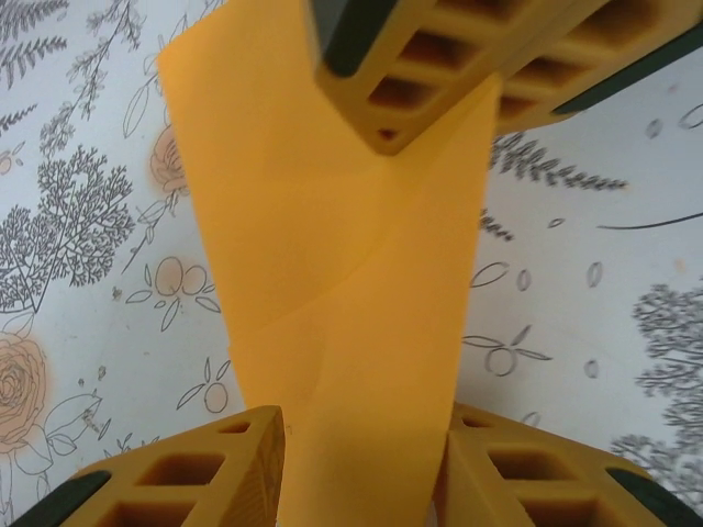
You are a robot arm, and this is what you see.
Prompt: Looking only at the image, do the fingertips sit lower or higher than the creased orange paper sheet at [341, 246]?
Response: lower

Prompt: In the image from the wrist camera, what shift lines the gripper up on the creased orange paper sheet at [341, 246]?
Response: 0.4 cm left, 2.8 cm up

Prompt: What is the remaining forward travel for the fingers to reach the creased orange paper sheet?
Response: 3.2 cm

